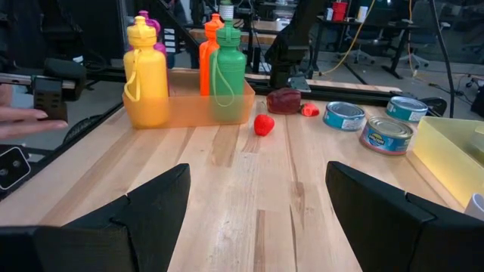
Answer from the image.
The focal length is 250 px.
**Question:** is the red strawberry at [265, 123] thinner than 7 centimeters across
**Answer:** Yep.

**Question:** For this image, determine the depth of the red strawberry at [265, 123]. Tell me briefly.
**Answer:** The red strawberry at [265, 123] has a depth from the camera of 47.6 centimeters.

